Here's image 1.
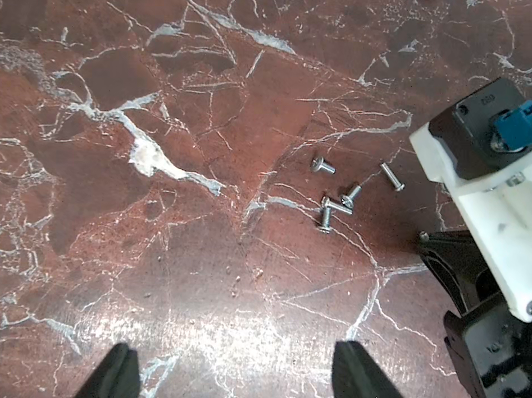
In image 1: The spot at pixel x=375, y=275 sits 0.290 metres from the camera.
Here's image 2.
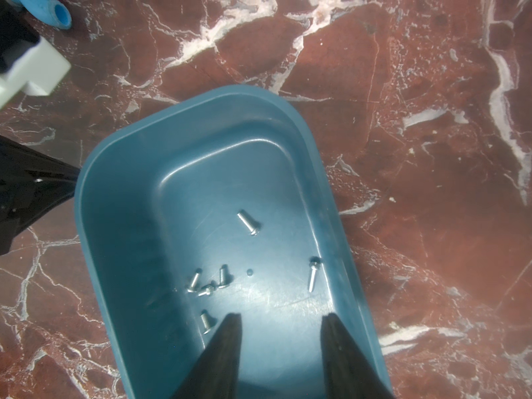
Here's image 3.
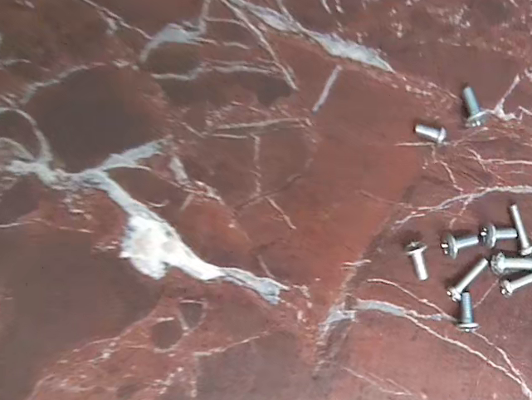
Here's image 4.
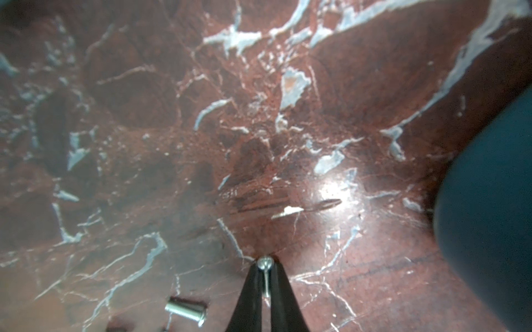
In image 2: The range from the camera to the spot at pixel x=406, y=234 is 0.182 metres.
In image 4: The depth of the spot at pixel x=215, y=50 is 0.066 metres.
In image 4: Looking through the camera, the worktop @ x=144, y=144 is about 0.076 metres away.
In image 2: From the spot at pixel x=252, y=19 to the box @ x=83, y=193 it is 0.185 metres.
